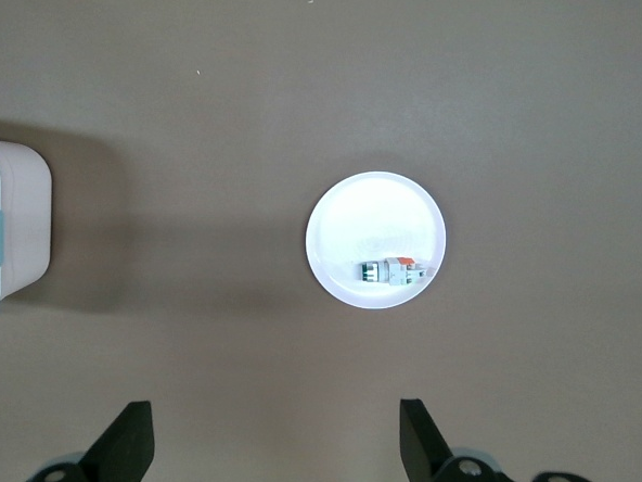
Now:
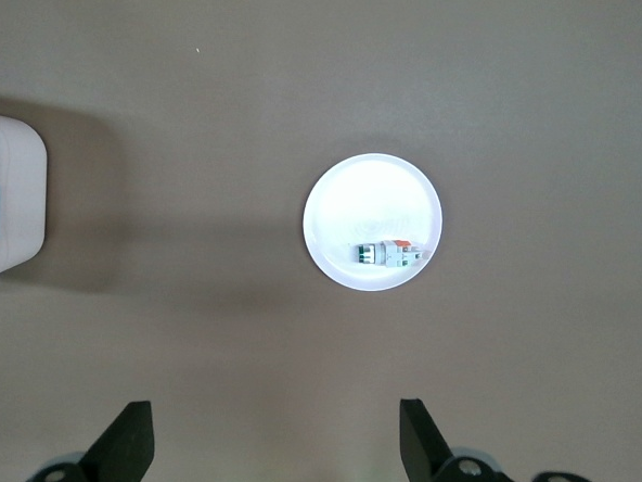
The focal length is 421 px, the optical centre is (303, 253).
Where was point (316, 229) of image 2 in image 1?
[319, 248]
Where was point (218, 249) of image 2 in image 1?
[221, 268]
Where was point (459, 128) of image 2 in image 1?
[461, 144]
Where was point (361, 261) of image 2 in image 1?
[365, 279]
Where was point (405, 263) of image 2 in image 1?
[409, 281]
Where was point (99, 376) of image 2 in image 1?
[105, 395]
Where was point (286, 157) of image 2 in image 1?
[288, 176]
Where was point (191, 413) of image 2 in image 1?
[197, 431]
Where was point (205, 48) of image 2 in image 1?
[205, 70]
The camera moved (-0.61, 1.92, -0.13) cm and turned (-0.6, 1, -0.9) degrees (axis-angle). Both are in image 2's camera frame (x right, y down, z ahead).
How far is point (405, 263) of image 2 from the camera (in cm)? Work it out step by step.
Match in image 1: (409, 281)
Lens distortion: small
Corrected for the turn = (409, 281) rotated by (0.6, -1, 0.9) degrees = (401, 278)
Disparity in y = 278 - 263 = 15 px
Pixels from centre = 278 - 253 = 25 px
Depth = (focal length · move down - pixels from centre · move ahead) / disparity = (421 · 1.92 - 25 · (-0.13)) / 15 = (808.32 - (-3.25)) / 15 = 811.57 / 15 = 54.1 cm
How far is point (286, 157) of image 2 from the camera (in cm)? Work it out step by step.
Match in image 1: (288, 176)
Lens distortion: small
Corrected for the turn = (288, 176) rotated by (0.6, -1, 0.9) degrees = (282, 171)
Disparity in y = 171 - 157 = 14 px
Pixels from centre = 171 - 253 = -82 px
Depth = (focal length · move down - pixels from centre · move ahead) / disparity = (421 · 1.92 - (-82) · (-0.13)) / 14 = (808.32 - 10.66) / 14 = 797.66 / 14 = 57.0 cm
